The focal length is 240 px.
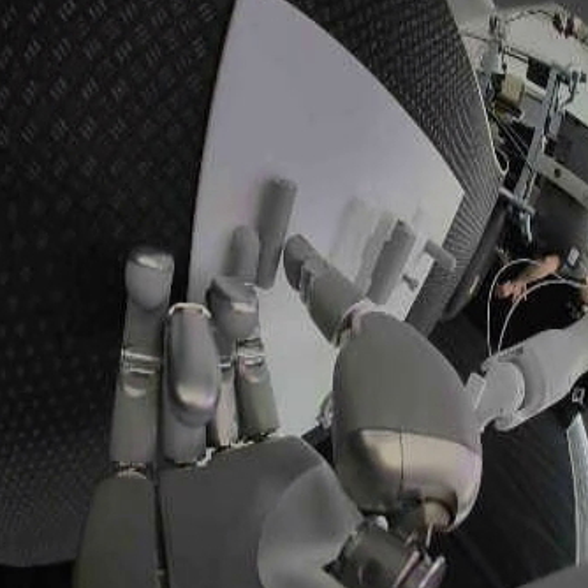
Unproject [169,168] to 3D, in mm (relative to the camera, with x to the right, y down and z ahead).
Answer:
(-54, -45, 90)

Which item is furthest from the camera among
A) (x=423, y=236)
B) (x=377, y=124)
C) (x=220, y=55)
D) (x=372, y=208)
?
(x=423, y=236)

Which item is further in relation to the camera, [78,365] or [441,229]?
[441,229]

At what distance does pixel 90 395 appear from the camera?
0.110 meters

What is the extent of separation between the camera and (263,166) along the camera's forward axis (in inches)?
4.45

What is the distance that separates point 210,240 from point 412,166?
0.187 metres

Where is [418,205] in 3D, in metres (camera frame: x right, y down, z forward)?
(0.136, -0.078, 0.232)

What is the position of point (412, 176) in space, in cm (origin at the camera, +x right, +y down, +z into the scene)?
(11.4, -9.0, 20.1)

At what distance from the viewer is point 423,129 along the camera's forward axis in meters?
0.180

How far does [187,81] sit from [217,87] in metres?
0.013

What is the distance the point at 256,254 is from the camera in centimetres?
13.0

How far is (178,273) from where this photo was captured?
11.6cm

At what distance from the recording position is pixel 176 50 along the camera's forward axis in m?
0.068

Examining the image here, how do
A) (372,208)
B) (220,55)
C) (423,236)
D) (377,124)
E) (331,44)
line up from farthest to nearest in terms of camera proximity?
(423,236) → (372,208) → (377,124) → (331,44) → (220,55)

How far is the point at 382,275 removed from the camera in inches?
7.85

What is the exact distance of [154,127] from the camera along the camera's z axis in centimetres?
7.8

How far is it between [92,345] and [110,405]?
4.6 cm

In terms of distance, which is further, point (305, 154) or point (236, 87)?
point (305, 154)

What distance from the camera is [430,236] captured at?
0.972ft

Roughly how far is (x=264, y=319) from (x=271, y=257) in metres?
0.046

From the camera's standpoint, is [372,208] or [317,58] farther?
[372,208]

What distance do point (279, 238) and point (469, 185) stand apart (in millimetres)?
390
